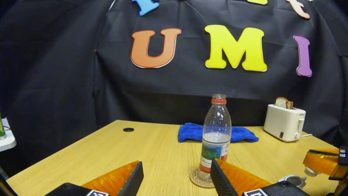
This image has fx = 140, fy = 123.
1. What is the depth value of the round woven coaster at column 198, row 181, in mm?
234
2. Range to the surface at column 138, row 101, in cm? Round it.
72
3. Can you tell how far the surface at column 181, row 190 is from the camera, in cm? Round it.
21
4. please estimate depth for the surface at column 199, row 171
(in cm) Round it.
26
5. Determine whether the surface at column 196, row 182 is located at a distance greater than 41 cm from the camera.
no
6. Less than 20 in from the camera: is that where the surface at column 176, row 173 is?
yes
